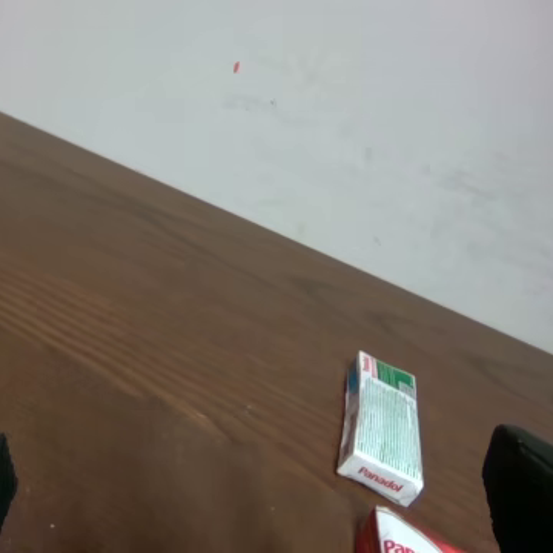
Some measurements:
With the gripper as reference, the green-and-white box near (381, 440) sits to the right.
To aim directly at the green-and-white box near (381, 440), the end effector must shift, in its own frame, down.
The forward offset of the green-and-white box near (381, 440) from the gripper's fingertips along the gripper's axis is 176 millimeters.
